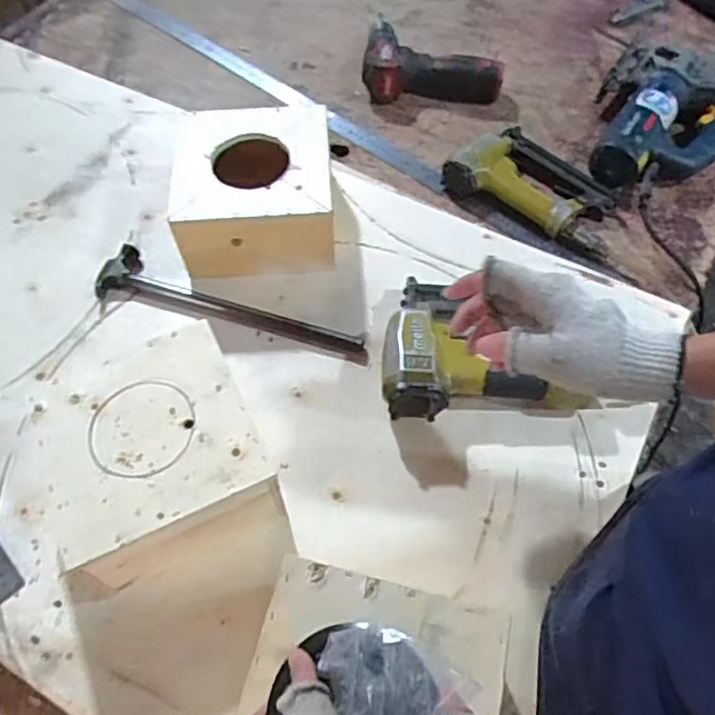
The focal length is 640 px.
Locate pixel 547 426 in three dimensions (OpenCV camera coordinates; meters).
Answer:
(0.183, 0.067, 0.615)

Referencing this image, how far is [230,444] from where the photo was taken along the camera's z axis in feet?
1.658

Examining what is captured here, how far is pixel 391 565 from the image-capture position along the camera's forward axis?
0.553 metres

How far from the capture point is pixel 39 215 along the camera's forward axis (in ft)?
2.477

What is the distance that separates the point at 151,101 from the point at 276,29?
24.4 centimetres

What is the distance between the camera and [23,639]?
0.518 meters

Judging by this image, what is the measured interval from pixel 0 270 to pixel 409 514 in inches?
21.12

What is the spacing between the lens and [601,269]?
2.376 feet

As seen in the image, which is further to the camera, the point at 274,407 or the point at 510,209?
the point at 510,209

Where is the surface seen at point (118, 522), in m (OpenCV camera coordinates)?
(-0.178, 0.123, 0.474)

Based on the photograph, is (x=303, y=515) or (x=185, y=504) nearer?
(x=185, y=504)

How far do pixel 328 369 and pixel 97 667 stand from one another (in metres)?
0.326

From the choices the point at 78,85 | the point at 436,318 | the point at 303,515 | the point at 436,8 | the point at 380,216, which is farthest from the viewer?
the point at 436,8

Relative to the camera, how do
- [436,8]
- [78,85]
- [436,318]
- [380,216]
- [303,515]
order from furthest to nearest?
[436,8] > [78,85] > [380,216] > [436,318] > [303,515]

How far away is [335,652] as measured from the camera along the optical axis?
0.367 meters

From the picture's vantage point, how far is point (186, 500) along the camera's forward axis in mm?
482

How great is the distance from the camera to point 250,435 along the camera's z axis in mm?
511

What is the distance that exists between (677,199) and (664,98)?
12.3 cm

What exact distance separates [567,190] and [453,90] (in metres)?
0.229

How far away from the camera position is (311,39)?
95.9 centimetres

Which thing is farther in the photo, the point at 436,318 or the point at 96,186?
the point at 96,186

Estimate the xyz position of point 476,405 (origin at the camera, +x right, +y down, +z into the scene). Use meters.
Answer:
(0.117, 0.047, 0.623)

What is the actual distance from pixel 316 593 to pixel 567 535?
0.787 feet
